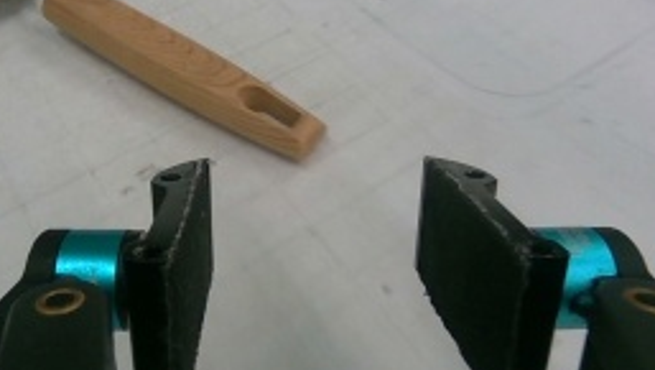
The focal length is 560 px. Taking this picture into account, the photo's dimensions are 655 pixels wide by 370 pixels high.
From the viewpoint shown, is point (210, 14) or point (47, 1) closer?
point (47, 1)

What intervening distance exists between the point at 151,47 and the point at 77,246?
0.420ft

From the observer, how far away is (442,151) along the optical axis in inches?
7.50

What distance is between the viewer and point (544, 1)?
0.793 ft

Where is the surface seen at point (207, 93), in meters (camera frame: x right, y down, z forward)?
(-0.040, -0.030, 0.180)

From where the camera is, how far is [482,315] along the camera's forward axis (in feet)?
0.28

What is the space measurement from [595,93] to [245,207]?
5.23 inches

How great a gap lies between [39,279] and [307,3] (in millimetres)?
187

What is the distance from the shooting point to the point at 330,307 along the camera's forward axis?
155mm

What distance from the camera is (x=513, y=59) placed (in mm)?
219

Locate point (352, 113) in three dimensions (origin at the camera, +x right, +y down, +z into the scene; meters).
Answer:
(0.008, -0.025, 0.198)

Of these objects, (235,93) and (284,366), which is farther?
(235,93)

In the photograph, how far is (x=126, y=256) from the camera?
70mm

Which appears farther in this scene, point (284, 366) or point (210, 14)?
point (210, 14)

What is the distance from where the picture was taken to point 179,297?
2.96 inches

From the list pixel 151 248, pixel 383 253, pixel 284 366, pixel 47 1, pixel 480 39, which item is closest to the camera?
pixel 151 248

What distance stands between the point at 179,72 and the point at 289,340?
95mm

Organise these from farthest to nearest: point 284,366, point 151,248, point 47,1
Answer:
point 47,1 > point 284,366 > point 151,248

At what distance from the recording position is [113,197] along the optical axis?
17.0cm

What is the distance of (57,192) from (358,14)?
0.14 m

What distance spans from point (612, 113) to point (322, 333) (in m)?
0.13

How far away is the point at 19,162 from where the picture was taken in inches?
6.90

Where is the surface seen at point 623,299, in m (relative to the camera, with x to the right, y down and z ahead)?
(0.036, 0.014, 0.072)
